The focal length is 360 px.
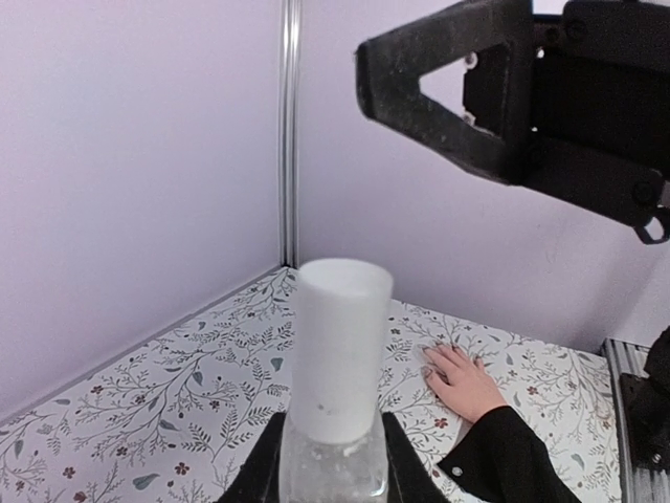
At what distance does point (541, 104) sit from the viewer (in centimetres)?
10.1

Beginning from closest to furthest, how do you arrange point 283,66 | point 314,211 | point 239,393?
point 239,393 < point 283,66 < point 314,211

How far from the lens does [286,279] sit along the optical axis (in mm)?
759

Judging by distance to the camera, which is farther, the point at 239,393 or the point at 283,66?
the point at 283,66

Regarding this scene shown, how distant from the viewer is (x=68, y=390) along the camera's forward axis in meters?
0.39

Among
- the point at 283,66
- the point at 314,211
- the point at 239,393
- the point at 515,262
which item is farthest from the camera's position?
the point at 314,211

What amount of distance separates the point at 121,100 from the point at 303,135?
0.41m

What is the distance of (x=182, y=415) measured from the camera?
392 mm

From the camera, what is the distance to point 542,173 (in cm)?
10.4

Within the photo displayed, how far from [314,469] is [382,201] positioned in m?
0.68

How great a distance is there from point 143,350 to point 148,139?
33.2cm

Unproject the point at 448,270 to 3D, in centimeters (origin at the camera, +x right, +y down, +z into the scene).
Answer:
(23.2, 4.8, 68.2)

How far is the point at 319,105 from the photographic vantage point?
2.350 ft

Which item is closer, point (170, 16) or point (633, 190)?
point (633, 190)

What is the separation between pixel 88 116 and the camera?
39.1cm

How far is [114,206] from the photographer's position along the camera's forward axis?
1.524 ft

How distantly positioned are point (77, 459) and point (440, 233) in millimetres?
689

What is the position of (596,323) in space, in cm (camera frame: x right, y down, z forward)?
(51.0, 14.7, 54.7)

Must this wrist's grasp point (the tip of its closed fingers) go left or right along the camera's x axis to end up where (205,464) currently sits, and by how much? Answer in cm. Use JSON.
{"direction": "left", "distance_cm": 14.0}

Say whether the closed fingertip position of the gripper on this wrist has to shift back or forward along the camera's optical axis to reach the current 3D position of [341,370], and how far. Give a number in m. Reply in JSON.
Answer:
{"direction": "back", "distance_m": 0.042}

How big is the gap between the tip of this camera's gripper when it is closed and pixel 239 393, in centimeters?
39.7

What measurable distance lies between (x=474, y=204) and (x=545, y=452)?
0.44 m

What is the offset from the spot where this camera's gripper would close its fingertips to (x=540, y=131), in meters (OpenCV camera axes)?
(0.071, -0.091, 0.010)

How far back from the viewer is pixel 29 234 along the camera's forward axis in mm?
353

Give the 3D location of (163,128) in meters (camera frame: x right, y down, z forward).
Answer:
(-0.268, -0.189, 0.507)

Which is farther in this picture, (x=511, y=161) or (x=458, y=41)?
(x=511, y=161)

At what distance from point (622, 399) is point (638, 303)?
0.21m
